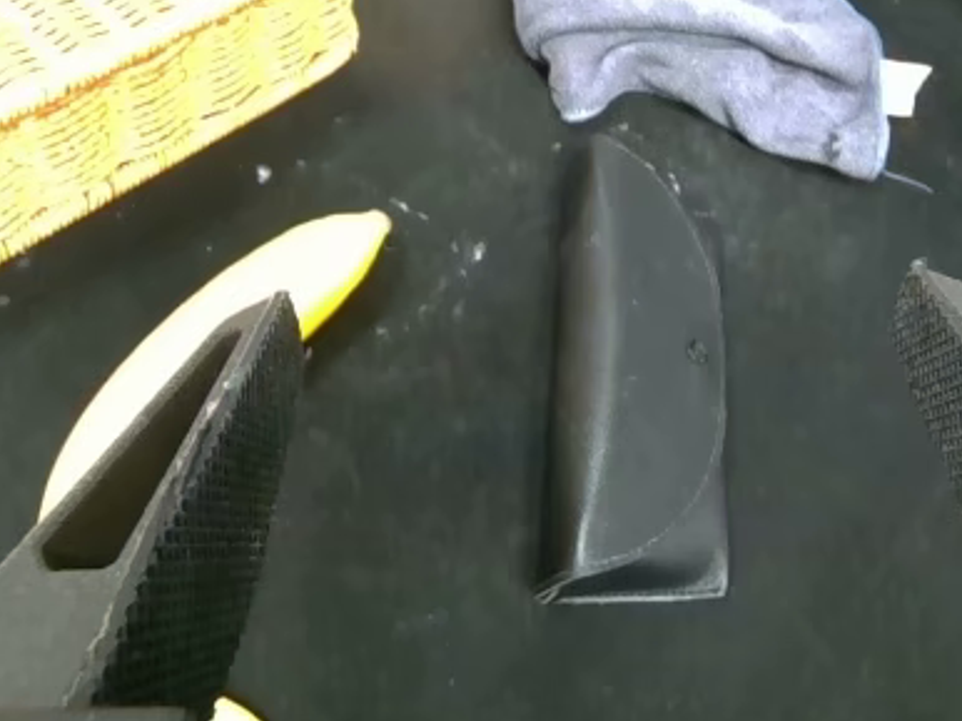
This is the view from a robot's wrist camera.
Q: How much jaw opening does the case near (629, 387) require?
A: Around 62 mm.
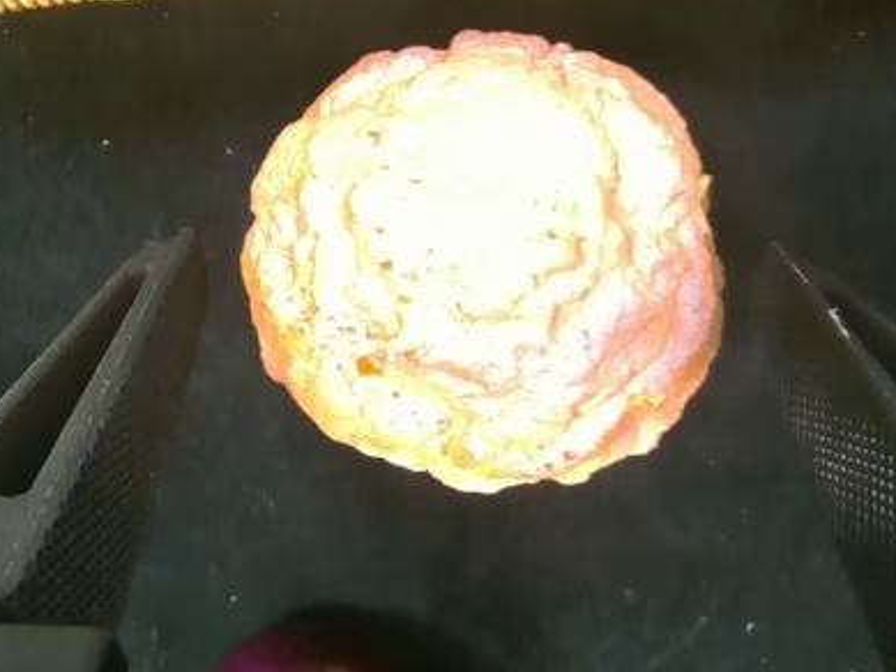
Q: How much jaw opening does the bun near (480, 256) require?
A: Around 66 mm.
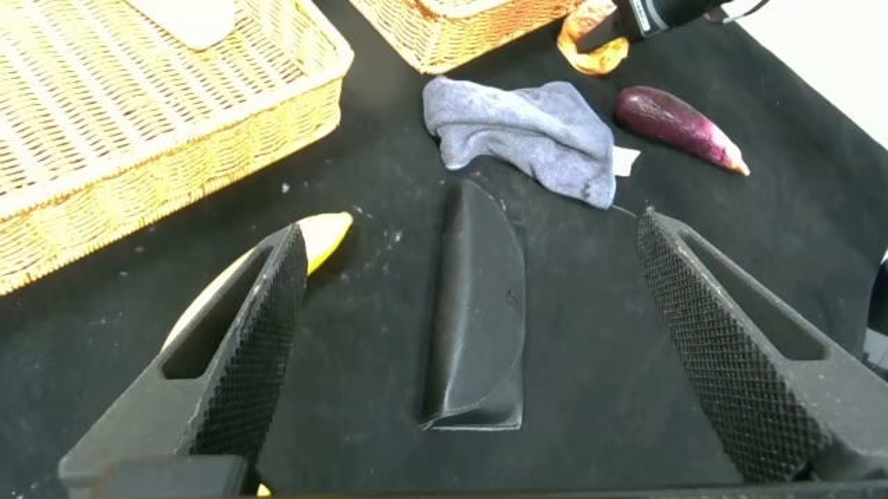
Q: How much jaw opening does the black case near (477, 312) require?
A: Around 61 mm.
